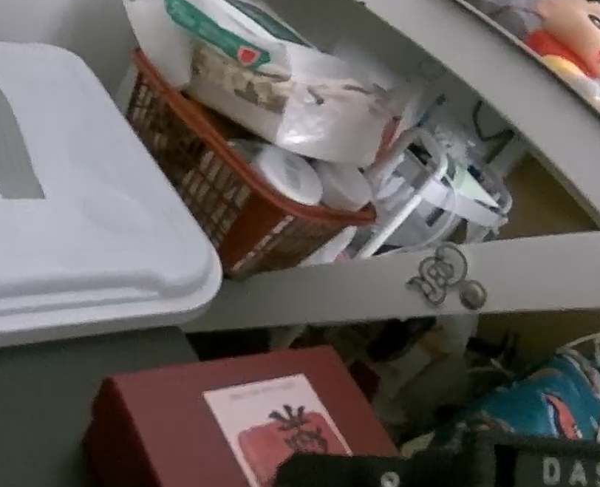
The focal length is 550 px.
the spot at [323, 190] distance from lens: 37.7 centimetres
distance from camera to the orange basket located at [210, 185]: 36.8 centimetres
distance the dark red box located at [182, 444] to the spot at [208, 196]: 23.6 centimetres
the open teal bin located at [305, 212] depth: Not in view
